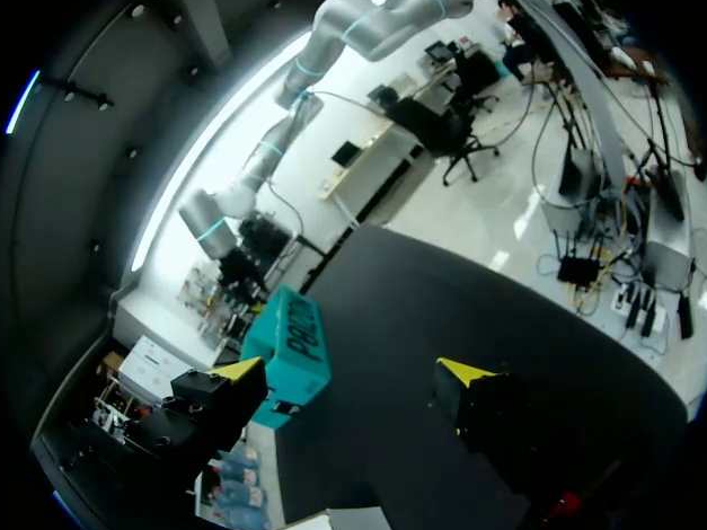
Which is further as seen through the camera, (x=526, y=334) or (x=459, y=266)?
(x=459, y=266)

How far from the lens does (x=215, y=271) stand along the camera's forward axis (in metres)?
2.98

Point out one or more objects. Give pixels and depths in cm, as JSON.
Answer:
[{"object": "box", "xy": [290, 351], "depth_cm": 52.8}]

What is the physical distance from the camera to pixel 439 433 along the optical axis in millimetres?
263

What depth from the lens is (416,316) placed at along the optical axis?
18.02 inches

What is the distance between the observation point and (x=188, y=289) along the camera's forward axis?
9.909 feet

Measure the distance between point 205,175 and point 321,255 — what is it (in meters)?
2.05

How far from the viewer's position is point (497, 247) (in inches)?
50.06

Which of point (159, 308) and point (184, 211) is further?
point (159, 308)

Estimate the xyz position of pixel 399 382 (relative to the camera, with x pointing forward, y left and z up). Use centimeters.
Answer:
(38.4, -8.3, -21.0)

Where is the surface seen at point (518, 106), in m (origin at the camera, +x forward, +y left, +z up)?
(1.802, -1.910, 1.857)

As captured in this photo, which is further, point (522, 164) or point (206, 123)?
point (206, 123)

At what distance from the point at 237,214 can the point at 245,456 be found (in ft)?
8.36

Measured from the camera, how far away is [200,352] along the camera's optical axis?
9.734 feet

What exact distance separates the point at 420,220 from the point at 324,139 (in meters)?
1.76

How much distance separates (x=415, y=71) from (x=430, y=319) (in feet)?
13.58

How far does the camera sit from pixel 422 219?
218.0 centimetres

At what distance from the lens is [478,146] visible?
183.1 centimetres
